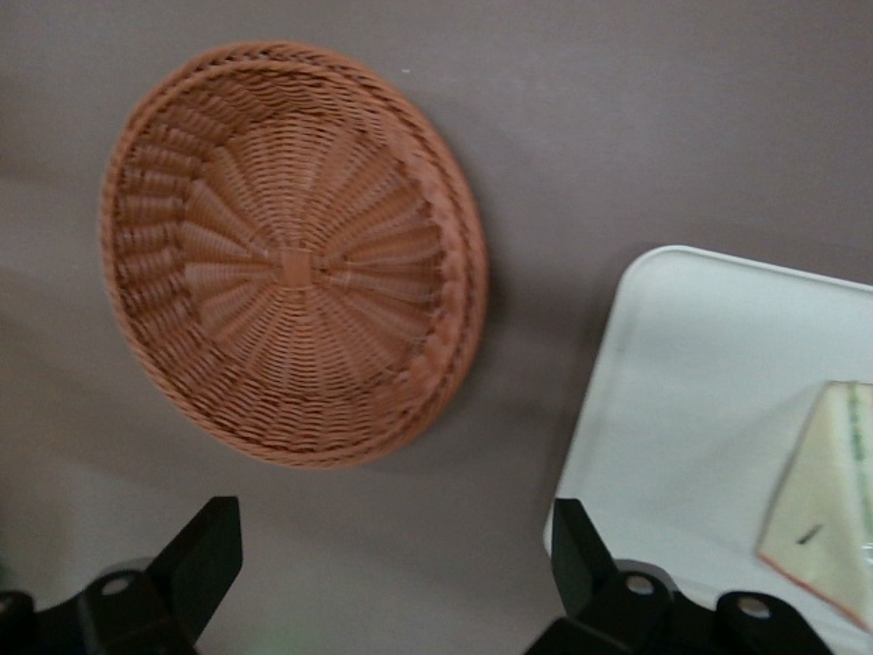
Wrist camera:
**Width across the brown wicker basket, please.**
Somewhere near 28.5 cm.

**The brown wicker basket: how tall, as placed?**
I'd say 6.0 cm.

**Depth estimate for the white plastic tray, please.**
Close to 36.5 cm.

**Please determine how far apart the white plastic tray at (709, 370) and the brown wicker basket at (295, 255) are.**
Approximately 31.1 cm.

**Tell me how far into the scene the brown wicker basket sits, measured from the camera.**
40.2 cm or so.

